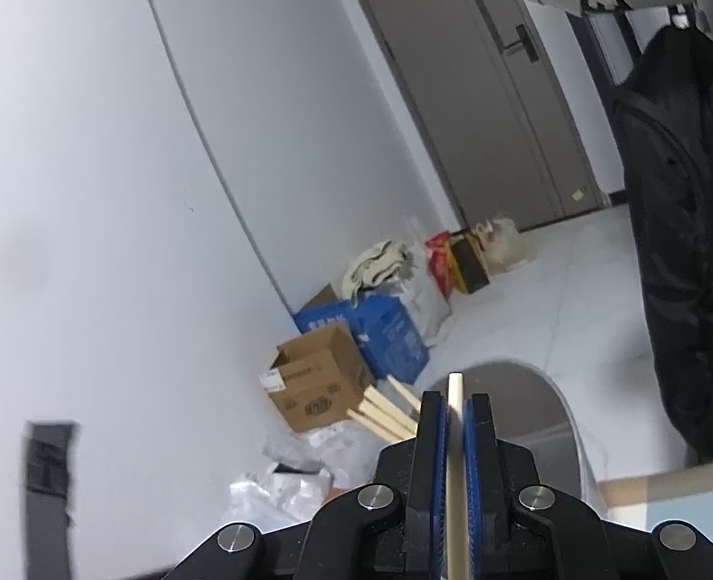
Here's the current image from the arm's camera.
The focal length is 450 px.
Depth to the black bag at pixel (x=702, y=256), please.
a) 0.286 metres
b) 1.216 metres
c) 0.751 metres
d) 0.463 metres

a)

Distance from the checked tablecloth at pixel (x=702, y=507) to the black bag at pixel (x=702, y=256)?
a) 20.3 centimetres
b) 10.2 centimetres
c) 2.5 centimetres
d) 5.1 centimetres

a)

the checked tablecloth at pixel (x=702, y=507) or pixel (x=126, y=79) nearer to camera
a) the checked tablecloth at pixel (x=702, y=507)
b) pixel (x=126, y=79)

a)

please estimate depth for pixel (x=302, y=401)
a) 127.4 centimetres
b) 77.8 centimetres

a)

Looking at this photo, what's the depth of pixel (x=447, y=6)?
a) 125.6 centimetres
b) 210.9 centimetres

b)

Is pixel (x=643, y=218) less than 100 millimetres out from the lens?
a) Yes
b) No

b)

